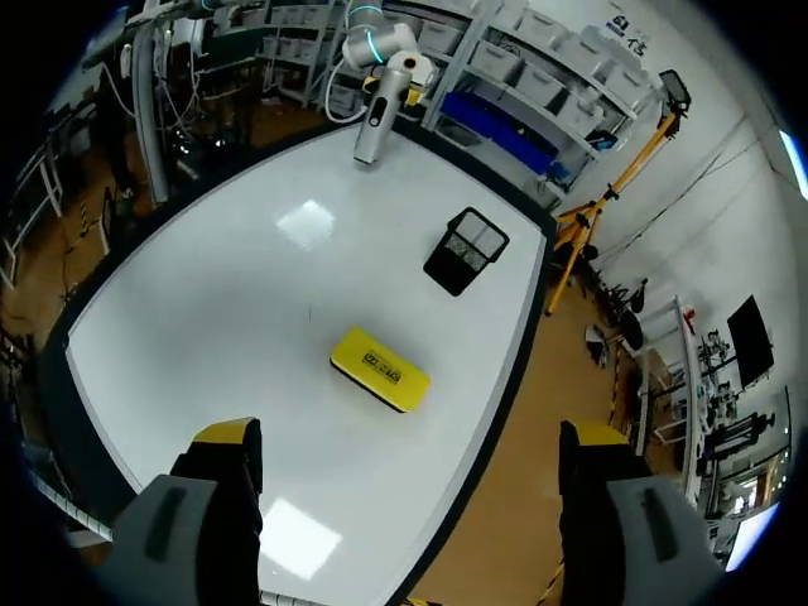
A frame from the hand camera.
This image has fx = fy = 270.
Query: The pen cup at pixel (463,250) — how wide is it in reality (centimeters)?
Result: 7 centimeters
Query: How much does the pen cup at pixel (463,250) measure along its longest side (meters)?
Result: 0.12 meters
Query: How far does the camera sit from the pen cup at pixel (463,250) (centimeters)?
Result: 34 centimeters
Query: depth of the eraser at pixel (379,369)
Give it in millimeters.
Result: 280 millimeters
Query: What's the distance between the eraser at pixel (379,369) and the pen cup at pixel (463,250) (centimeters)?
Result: 19 centimeters
